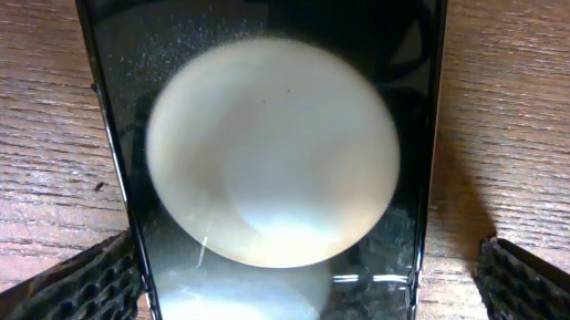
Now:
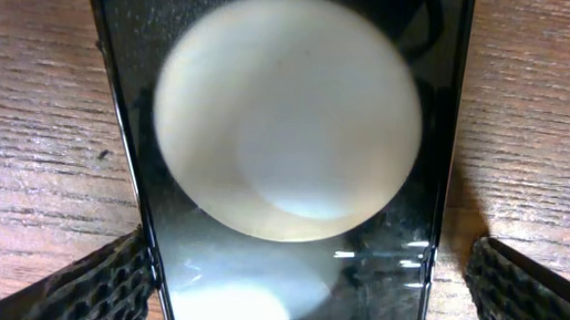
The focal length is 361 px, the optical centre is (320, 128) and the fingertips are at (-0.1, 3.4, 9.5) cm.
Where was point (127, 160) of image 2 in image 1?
[122, 191]
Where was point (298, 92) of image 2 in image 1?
[281, 127]
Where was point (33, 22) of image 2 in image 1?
[34, 65]
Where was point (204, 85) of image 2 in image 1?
[193, 122]
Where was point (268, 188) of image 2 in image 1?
[253, 216]
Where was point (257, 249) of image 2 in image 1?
[246, 276]
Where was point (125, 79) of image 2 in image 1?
[118, 116]
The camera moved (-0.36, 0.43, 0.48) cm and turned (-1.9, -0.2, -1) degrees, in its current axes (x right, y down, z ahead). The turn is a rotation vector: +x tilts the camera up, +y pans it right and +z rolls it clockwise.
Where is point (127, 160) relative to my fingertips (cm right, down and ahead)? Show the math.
Same point in image 1: (122, 191)
Lens distortion: small
Without the rotation = (122, 191) rotated by (1.9, 0.2, 1) degrees = (124, 175)
Disparity in y = 175 - 160 = 15 px
Pixels from centre = 175 - 128 = 47 px
Depth = (focal length * move down - pixels from centre * move ahead) / disparity = (361 * 0.43 - 47 * 0.48) / 15 = (155.23 - 22.56) / 15 = 132.67 / 15 = 8.8 cm
Right of the camera = (x - centre x) * depth / focal length = (127 - 320) * 8.8 / 361 = -4.7 cm
Down from the camera = (y - centre y) * depth / focal length = (160 - 128) * 8.8 / 361 = 0.8 cm
From the fingertips = (right, down, depth) - fingertips = (-4.7, 0.8, 8.8) - (-0.1, 3.4, 9.5) = (-4.6, -2.6, -0.7) cm
Between the fingers? no
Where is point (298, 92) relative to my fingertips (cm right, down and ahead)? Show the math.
Same point in image 1: (281, 127)
Lens distortion: small
Without the rotation = (281, 127) rotated by (1.9, 0.2, 1) degrees = (282, 114)
Disparity in y = 114 - 92 = 22 px
Pixels from centre = 114 - 128 = -14 px
Depth = (focal length * move down - pixels from centre * move ahead) / disparity = (361 * 0.43 - (-14) * 0.48) / 22 = (155.23 - (-6.72)) / 22 = 161.95 / 22 = 7.4 cm
Right of the camera = (x - centre x) * depth / focal length = (298 - 320) * 7.4 / 361 = -0.5 cm
Down from the camera = (y - centre y) * depth / focal length = (92 - 128) * 7.4 / 361 = -0.7 cm
From the fingertips = (right, down, depth) - fingertips = (-0.5, -0.7, 7.4) - (-0.1, 3.4, 9.5) = (-0.4, -4.1, -2.1) cm
Between the fingers? no
